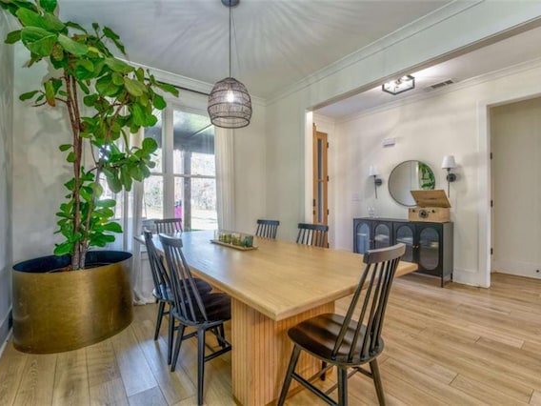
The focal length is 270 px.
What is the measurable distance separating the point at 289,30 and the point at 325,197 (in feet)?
10.2

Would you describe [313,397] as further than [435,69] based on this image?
No

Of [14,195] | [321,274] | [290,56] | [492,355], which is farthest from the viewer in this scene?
[290,56]

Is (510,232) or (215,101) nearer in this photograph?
(215,101)

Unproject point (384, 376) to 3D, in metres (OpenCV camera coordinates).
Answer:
(0.76, 1.16, 1.80)

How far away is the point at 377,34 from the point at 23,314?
3941 millimetres

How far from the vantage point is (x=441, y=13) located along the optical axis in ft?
7.64

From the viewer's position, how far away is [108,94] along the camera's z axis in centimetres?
196

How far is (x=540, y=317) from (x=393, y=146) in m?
2.91

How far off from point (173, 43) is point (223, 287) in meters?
2.68

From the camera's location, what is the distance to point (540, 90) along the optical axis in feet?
10.7

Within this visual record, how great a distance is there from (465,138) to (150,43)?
4196 mm

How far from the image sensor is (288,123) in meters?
4.02

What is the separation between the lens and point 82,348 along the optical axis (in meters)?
2.12

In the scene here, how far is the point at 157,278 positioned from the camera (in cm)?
210

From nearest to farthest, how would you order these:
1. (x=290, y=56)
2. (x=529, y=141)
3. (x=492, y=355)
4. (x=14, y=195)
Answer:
1. (x=492, y=355)
2. (x=14, y=195)
3. (x=290, y=56)
4. (x=529, y=141)

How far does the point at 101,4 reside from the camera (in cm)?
223

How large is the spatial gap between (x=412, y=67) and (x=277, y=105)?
2072 millimetres

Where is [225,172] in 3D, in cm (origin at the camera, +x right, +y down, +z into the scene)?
(-65, -43, 386)

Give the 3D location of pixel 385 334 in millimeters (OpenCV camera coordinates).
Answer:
(997, 1148, 2357)

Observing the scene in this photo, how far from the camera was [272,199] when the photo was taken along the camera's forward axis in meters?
4.34

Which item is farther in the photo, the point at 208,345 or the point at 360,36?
the point at 360,36

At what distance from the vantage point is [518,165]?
4.07 m
